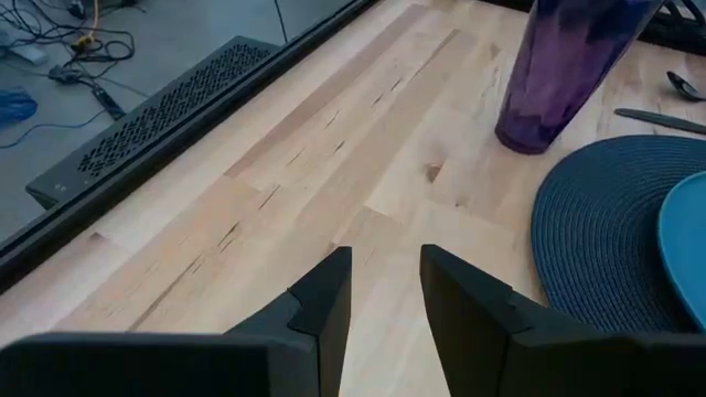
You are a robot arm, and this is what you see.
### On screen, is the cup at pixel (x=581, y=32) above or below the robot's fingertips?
Above

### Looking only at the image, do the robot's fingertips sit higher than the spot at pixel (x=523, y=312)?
Yes

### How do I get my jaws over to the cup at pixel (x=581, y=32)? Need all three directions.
Right by 16 centimeters, up by 8 centimeters, forward by 20 centimeters

